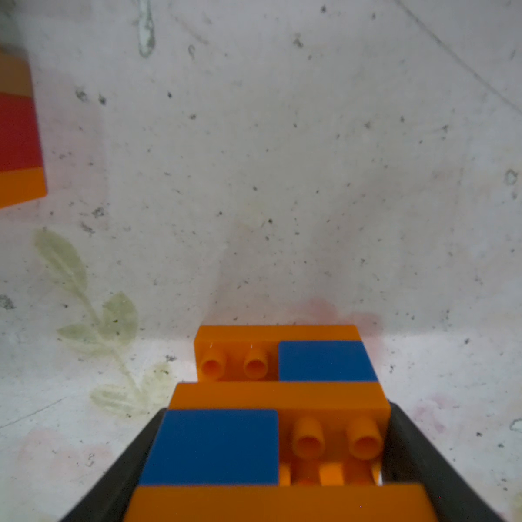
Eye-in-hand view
<question>How long is the blue brick at (213, 446) from one end to the other?
[1] 19 mm
[2] 32 mm</question>
<answer>[2] 32 mm</answer>
<question>Now find how far the orange brick at (396, 501) is from the blue brick at (213, 446).
[1] 26 mm
[2] 16 mm
[3] 43 mm
[4] 70 mm</question>
<answer>[3] 43 mm</answer>
